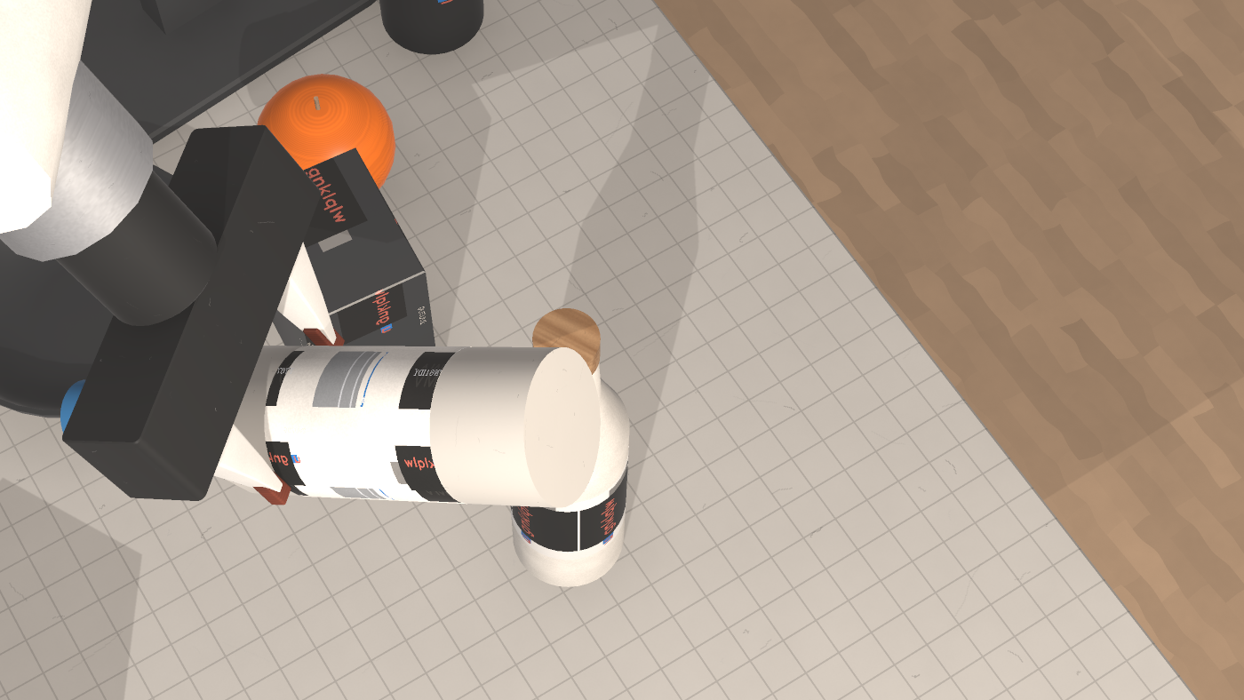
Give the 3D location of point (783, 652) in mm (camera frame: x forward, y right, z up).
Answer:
(1095, 85, -159)

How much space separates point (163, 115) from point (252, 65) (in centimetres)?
6.1

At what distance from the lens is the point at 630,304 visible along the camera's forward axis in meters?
1.187

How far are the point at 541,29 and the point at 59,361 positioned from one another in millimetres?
351

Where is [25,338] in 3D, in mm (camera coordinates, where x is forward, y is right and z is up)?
(1165, -334, 6)

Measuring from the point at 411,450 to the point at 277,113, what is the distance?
0.437 m

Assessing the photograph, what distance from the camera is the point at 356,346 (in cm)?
81.4

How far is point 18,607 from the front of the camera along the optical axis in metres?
1.098

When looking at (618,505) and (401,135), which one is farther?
(401,135)

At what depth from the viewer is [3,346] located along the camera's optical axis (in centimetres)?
115.9

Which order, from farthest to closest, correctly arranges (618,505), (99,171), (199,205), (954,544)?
(954,544)
(618,505)
(199,205)
(99,171)

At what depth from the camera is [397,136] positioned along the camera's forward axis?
1235 mm

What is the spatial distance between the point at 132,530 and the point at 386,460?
0.384 meters

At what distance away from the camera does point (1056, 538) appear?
1.127 m

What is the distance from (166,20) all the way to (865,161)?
2.923 ft

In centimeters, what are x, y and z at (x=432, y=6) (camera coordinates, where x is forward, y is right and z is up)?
(121.3, -11.0, 20.0)

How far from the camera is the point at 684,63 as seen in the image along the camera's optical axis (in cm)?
126.3

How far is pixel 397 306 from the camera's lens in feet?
3.504

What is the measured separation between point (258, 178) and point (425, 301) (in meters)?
0.312

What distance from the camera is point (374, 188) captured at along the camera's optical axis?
1.073 metres

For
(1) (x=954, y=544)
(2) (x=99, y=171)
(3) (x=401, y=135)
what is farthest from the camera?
(3) (x=401, y=135)

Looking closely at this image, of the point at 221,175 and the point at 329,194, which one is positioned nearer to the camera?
the point at 221,175

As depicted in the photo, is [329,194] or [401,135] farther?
[401,135]
